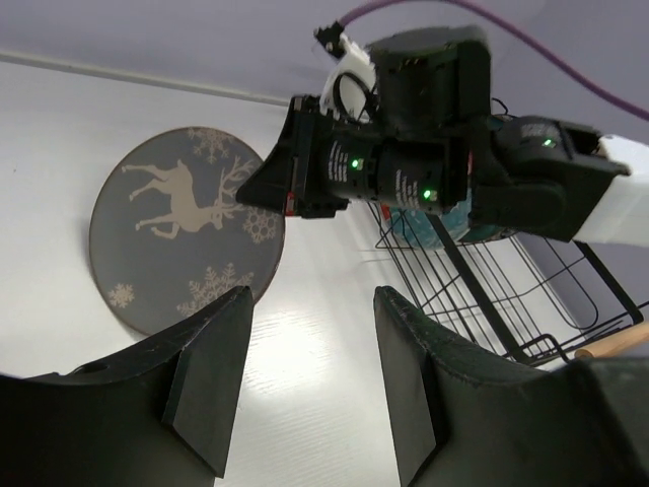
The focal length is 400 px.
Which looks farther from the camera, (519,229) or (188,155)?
(188,155)

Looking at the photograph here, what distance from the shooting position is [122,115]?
548mm

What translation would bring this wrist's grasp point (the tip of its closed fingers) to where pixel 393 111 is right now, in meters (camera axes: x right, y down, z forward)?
(0.048, -0.103, 0.099)

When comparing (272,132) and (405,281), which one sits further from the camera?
(272,132)

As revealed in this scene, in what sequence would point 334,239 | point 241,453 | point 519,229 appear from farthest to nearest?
point 334,239
point 241,453
point 519,229

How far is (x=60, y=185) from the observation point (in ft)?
1.449

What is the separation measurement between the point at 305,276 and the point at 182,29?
0.410 m

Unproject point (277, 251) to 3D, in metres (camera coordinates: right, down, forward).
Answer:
(-0.046, 0.002, 0.369)

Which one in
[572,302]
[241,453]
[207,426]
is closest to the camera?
[207,426]

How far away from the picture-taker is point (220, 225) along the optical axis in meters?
0.388

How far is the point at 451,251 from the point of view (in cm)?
45.1

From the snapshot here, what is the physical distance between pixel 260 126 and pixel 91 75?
0.834 ft

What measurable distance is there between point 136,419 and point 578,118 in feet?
3.047

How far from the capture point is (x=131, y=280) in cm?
39.8

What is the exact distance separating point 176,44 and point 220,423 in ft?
2.088

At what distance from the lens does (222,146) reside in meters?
0.379

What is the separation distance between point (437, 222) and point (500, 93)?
0.592 metres

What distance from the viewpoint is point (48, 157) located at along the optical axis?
456 millimetres

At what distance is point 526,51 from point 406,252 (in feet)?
1.839

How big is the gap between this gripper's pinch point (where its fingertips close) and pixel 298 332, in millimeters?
325

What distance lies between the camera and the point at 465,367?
0.071 m

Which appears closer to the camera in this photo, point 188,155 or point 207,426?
point 207,426

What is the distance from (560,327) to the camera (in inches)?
28.38

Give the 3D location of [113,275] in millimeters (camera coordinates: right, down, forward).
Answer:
(-215, 26, 396)

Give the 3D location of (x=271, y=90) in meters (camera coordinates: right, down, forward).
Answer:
(-0.103, -0.290, 0.725)

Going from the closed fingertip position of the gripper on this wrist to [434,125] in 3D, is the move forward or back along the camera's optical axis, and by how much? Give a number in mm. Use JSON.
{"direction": "forward", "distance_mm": 99}

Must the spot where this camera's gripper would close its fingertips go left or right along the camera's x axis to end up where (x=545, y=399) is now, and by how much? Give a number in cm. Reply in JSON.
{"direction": "right", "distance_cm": 2.8}
